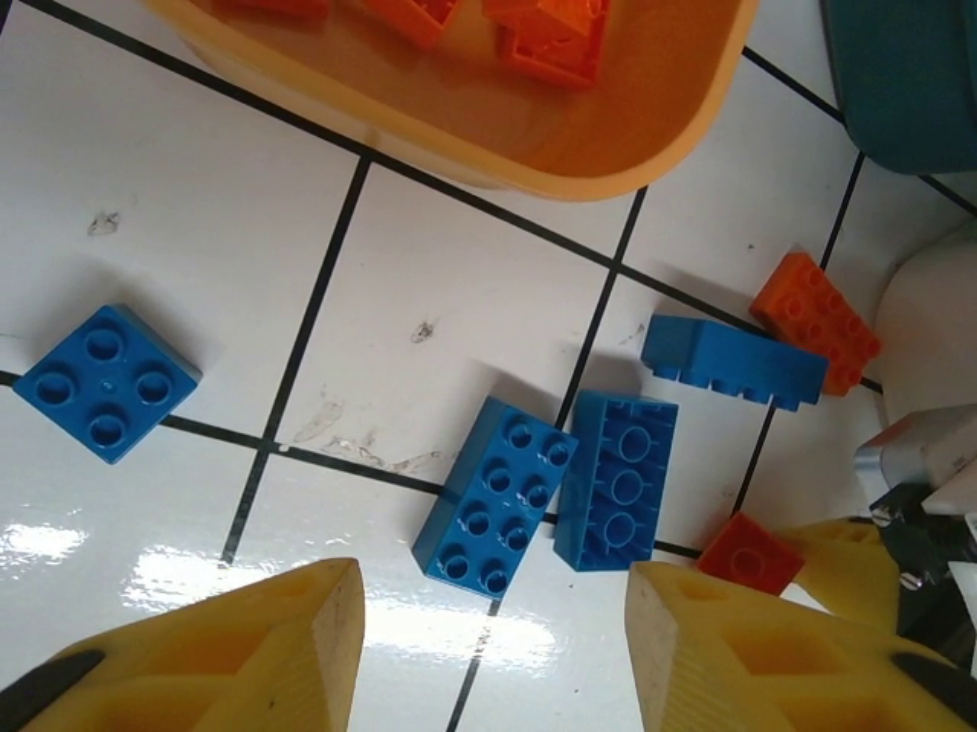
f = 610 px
If the picture were rotated 270 degrees clockwise, would the orange-red eight-stud lego located at (814, 321) appear below or above the blue eight-stud lego located at (495, 494)?
above

From the camera's viewpoint, should the orange-red eight-stud lego located at (814, 321) be moved right or left to close the sideways gap to the blue eight-stud lego located at (495, 494)?
left

